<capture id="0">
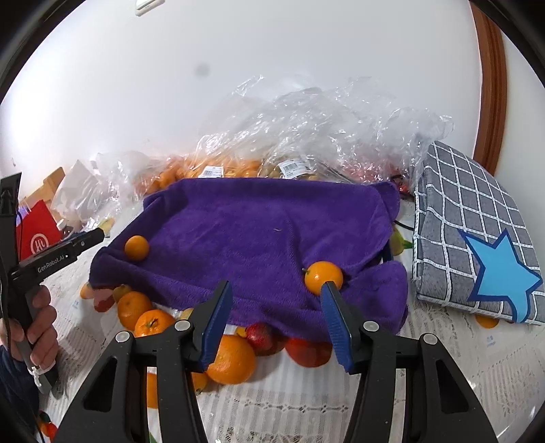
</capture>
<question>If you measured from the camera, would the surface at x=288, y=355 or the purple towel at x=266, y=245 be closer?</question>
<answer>the surface at x=288, y=355</answer>
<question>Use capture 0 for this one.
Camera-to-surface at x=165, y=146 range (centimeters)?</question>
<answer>47.0 centimeters</answer>
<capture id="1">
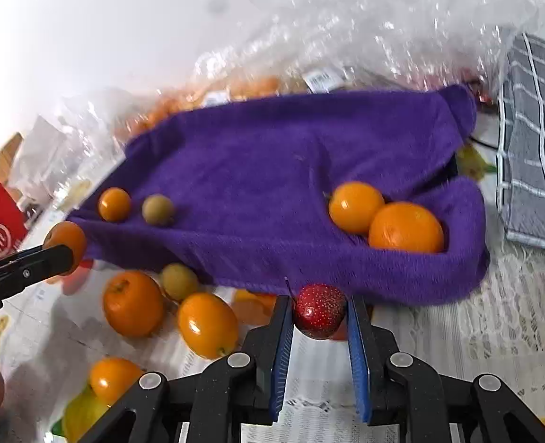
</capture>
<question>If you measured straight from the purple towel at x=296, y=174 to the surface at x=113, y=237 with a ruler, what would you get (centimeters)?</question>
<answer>15.8 centimeters</answer>
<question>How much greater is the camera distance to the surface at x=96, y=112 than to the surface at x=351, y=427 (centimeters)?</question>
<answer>26.4 centimeters</answer>
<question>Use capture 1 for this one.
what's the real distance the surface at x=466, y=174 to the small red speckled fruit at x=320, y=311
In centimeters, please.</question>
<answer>17.8 centimeters</answer>
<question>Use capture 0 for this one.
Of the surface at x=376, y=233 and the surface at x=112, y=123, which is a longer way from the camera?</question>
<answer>the surface at x=112, y=123</answer>
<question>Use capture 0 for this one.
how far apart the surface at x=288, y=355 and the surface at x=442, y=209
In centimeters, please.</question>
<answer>25.6 centimeters</answer>
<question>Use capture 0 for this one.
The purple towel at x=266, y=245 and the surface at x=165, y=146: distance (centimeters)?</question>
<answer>43.5 centimeters</answer>
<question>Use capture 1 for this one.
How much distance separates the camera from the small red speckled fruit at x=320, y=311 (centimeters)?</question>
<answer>10.8 centimeters</answer>
